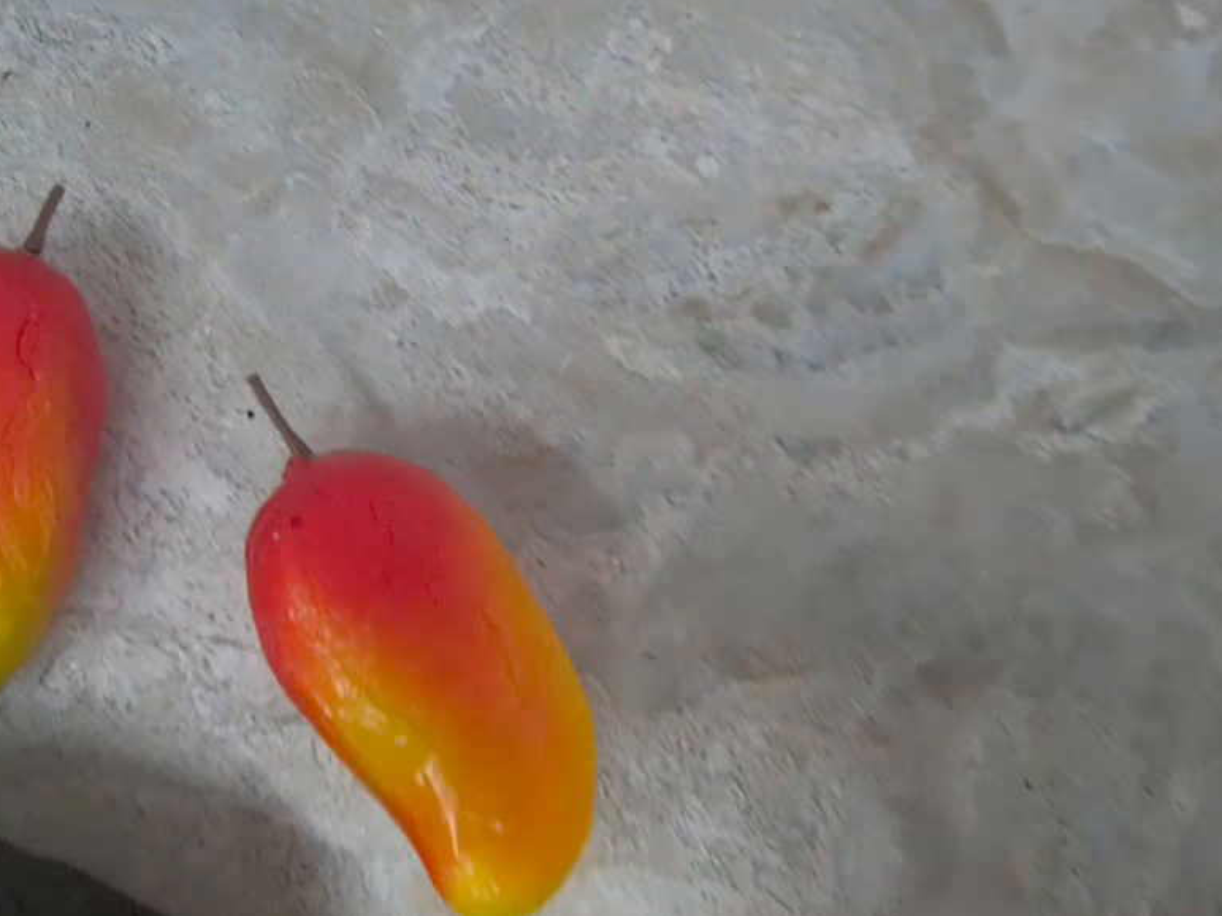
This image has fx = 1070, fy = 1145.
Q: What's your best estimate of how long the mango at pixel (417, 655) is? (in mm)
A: 80 mm
